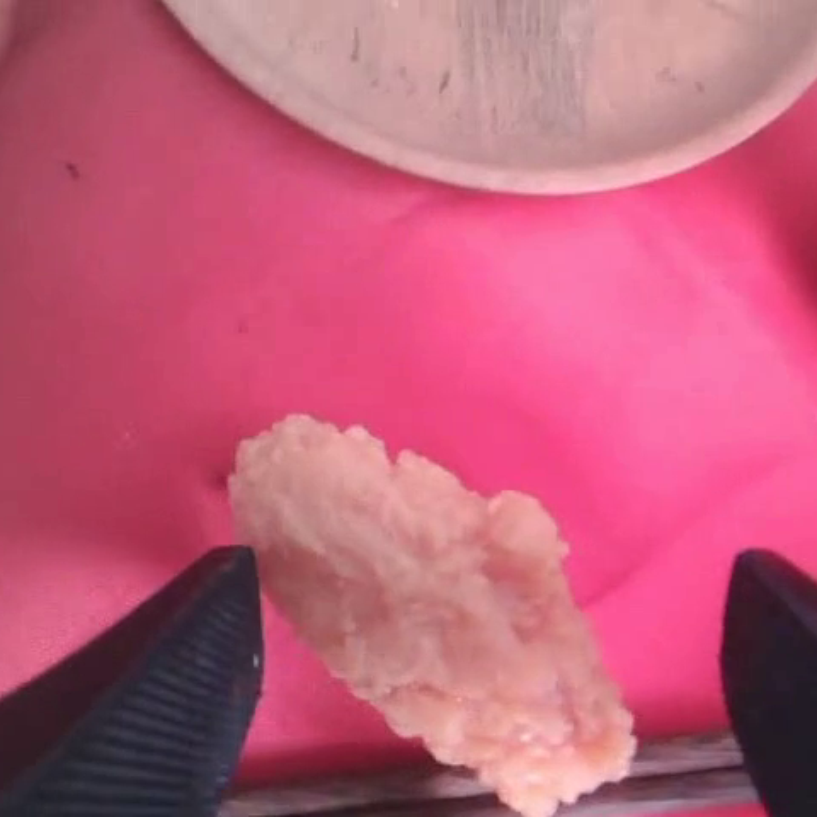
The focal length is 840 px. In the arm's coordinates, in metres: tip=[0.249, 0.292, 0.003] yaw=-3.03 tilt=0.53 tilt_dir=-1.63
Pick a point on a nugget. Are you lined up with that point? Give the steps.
Nugget: at (428, 615)
Going straight down, the gripper lands at: (501, 610)
Gap right in the image ≈ -0.011 m
Gap up in the image ≈ 0.000 m
Image right, in the arm's axes = (cos(yaw), sin(yaw)) = (cos(-3.03), sin(-3.03)) = (-0.994, -0.111)
Image up, in the arm's axes = (-sin(yaw), cos(yaw)) = (0.111, -0.994)
Move = gap right · image right + gap up · image up = -0.011 · (-0.994, -0.111) + 0.000 · (0.111, -0.994) = (0.011, 0.001) m
Goal = tip + move = (0.249, 0.292) + (0.011, 0.001) = (0.260, 0.293) m
Distance to move = √(0.011² + 0.001²) = 0.011 m
Lined up (within 0.02 m)? 0.011 < 0.02, so yes
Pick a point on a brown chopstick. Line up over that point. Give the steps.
Brown chopstick: at (337, 788)
Going straight down, the gripper lands at: (501, 610)
Gap right in the image ≈ -0.023 m
Gap up in the image ≈ -0.029 m
Image right, in the arm's axes = (cos(yaw), sin(yaw)) = (cos(-3.03), sin(-3.03)) = (-0.994, -0.111)
Image up, in the arm's axes = (-sin(yaw), cos(yaw)) = (0.111, -0.994)
Move = gap right · image right + gap up · image up = -0.023 · (-0.994, -0.111) + (-0.029) · (0.111, -0.994) = (0.020, 0.031) m
Goal = tip + move = (0.249, 0.292) + (0.020, 0.031) = (0.269, 0.323) m
Distance to move = √(0.020² + 0.031²) = 0.037 m
Lined up already (within 0.02 m)? 0.037 ≥ 0.02, so no
